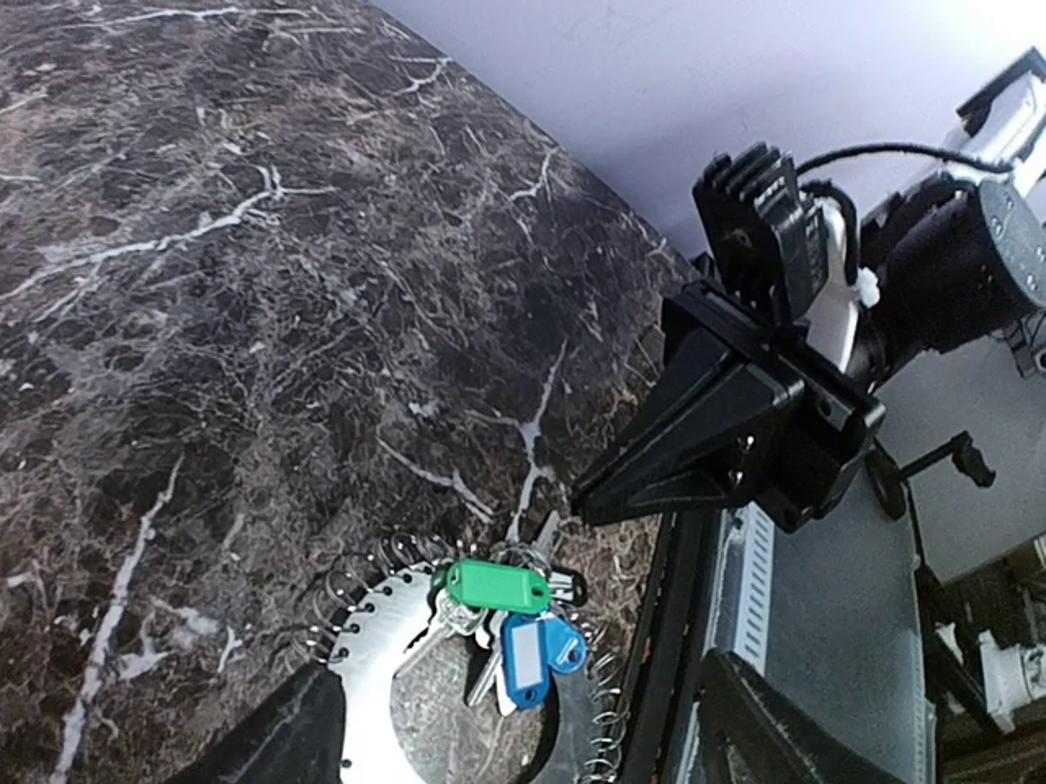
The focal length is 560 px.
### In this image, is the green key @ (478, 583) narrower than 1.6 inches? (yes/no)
yes

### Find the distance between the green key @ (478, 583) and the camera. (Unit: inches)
9.2 inches

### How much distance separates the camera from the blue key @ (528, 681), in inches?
9.2 inches

